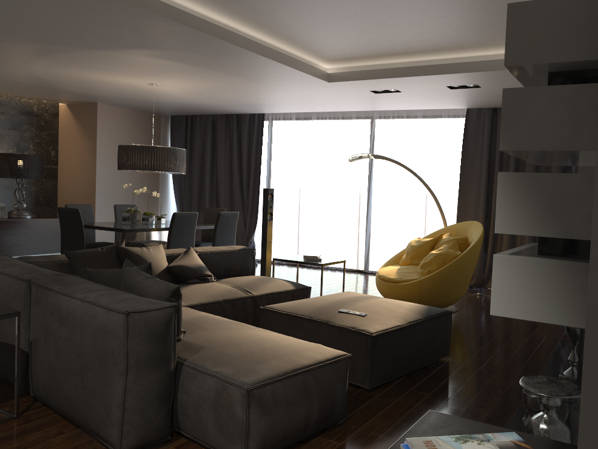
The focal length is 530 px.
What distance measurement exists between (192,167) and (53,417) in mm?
7213

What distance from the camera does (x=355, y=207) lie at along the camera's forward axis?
852 cm

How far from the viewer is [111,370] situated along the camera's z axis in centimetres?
252

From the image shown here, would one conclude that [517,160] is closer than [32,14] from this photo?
No

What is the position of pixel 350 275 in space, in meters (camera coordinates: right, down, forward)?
(0.80, 0.79, 8.17)

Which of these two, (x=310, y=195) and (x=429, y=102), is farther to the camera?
(x=310, y=195)

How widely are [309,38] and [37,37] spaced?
239cm

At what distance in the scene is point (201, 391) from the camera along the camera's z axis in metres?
2.57

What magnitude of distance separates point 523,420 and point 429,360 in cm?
176

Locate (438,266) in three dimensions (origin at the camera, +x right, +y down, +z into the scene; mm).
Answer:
(1436, 437, 5400)

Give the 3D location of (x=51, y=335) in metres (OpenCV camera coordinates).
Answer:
(-1.26, 0.57, 2.90)

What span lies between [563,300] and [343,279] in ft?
14.8

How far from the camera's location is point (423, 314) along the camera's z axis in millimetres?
3816

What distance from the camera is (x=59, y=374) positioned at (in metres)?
2.81

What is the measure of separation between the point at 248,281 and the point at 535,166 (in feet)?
14.2

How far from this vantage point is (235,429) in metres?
2.41

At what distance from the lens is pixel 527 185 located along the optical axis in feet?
3.56

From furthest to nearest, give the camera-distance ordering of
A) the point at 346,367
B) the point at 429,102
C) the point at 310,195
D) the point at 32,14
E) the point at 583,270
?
the point at 310,195 → the point at 429,102 → the point at 32,14 → the point at 346,367 → the point at 583,270

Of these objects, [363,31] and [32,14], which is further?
[363,31]

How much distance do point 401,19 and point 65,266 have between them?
10.6 feet

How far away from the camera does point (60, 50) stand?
5.39m

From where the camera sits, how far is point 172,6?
416 cm

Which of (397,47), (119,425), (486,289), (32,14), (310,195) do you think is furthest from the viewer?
(310,195)
